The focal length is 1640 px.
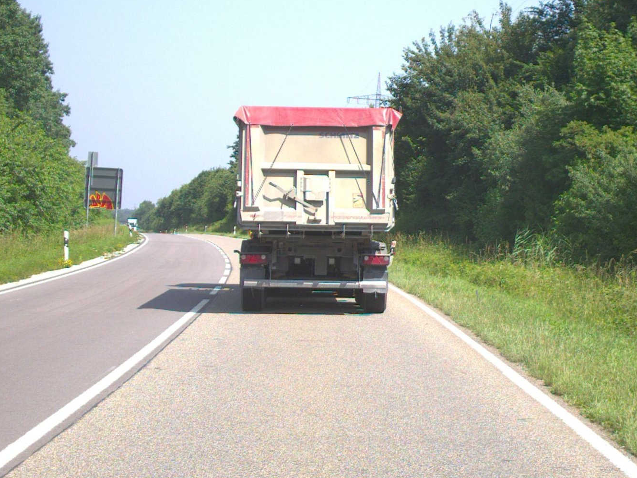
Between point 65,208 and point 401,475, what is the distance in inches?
2732

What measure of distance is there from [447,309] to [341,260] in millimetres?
2963

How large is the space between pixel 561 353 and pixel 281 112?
9916mm

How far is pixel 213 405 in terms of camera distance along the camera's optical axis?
13796mm

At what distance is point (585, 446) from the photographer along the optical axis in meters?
11.4

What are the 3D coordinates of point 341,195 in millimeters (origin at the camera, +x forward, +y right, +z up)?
(25746, 366, 672)

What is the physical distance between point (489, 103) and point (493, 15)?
8.17m

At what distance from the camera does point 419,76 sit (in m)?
66.2

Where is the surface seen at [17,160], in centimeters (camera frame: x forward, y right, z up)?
(6665, -1220, 318)

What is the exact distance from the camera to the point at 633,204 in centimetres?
3760

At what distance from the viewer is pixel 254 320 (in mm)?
24997

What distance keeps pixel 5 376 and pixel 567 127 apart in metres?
33.7

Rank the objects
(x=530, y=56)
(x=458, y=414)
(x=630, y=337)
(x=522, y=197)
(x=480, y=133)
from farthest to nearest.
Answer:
(x=530, y=56), (x=480, y=133), (x=522, y=197), (x=630, y=337), (x=458, y=414)

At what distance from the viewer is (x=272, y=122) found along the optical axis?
2605 cm

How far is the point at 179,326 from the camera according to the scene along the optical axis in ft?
76.6

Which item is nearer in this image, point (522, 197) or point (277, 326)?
point (277, 326)

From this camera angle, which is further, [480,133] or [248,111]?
[480,133]

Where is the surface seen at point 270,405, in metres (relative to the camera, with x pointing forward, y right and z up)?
(13.70, -0.40, -1.38)

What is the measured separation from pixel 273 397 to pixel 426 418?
1.81 metres

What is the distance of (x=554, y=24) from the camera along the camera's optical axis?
64.5 meters

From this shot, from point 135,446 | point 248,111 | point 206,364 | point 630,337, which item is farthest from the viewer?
point 248,111

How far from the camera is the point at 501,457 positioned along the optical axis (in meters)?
10.8

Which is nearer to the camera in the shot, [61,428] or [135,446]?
[135,446]
